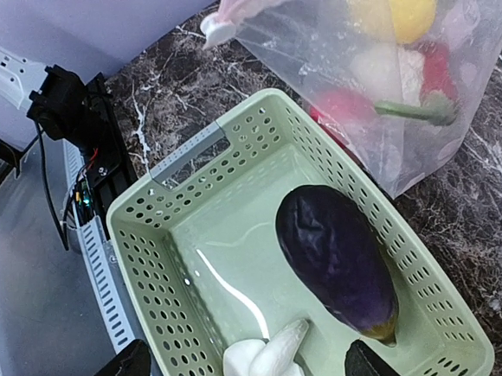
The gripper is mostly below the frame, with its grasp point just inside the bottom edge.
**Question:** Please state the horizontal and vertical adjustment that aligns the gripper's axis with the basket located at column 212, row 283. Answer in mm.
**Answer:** 37 mm to the left, 110 mm down.

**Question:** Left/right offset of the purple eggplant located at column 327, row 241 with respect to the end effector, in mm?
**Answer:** 57 mm to the right.

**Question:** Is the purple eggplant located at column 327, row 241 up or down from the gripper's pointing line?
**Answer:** Down.

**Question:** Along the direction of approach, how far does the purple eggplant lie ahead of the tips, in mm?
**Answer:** 114 mm.

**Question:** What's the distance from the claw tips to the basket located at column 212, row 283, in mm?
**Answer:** 208 mm.

